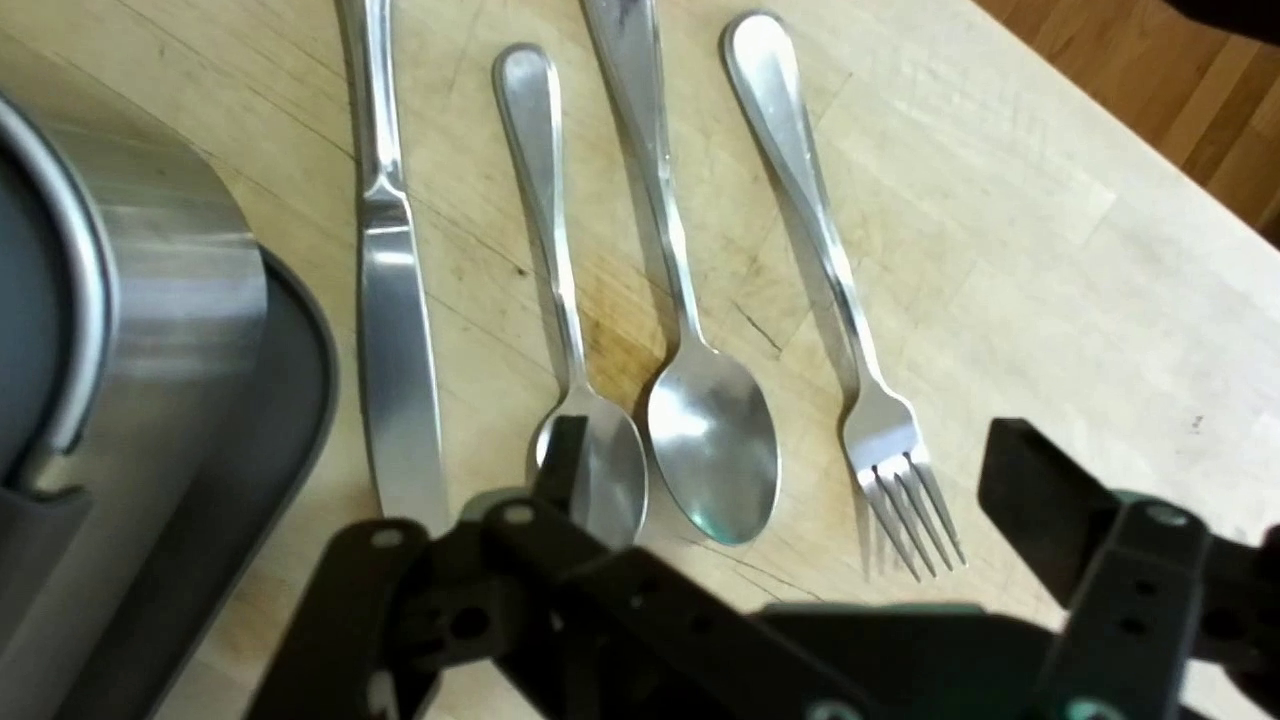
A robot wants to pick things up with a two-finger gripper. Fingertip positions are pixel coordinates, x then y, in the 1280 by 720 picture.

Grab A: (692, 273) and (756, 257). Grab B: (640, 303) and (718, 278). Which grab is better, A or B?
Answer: B

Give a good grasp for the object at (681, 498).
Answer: [[641, 319], [725, 298]]

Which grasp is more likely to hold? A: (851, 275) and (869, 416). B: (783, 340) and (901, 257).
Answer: B

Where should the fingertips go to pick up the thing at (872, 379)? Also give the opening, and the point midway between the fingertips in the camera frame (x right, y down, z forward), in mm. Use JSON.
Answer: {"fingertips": [[791, 360], [928, 333]], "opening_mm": 49, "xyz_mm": [74, -5, 252]}

